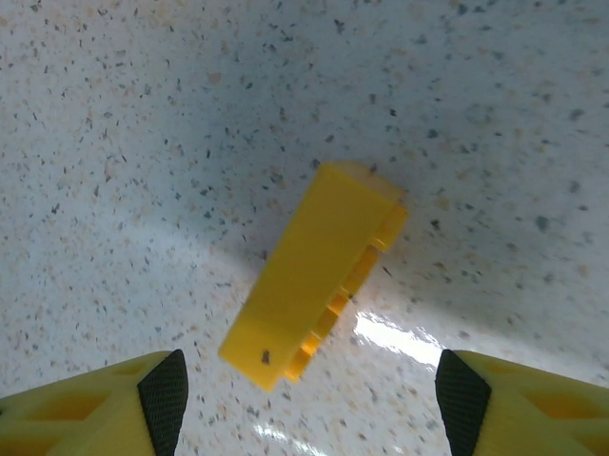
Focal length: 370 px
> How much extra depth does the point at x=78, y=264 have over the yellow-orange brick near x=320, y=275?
7.1 cm
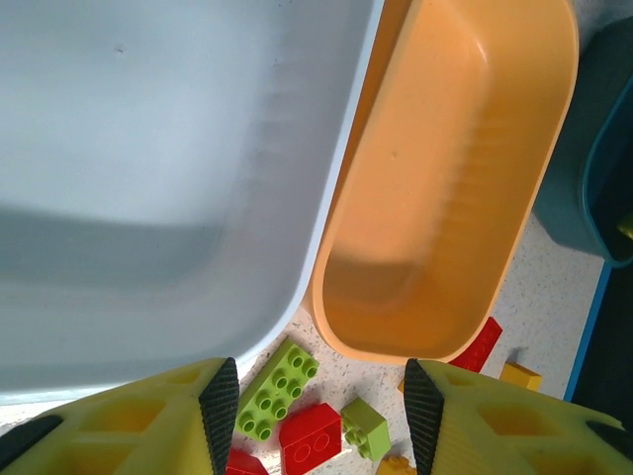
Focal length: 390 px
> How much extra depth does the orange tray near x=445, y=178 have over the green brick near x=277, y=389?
4.7 cm
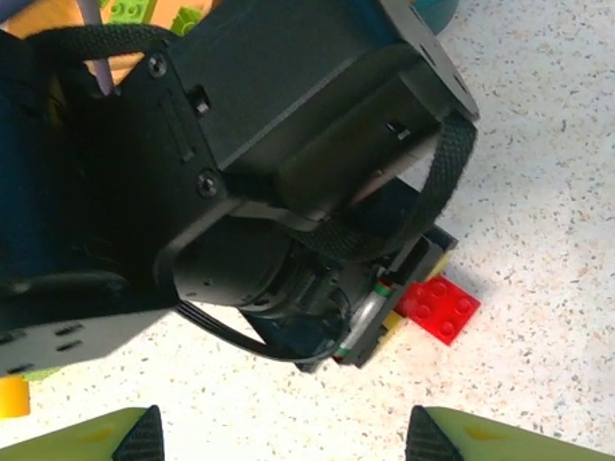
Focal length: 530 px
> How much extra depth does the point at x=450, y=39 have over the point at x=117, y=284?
25.2 cm
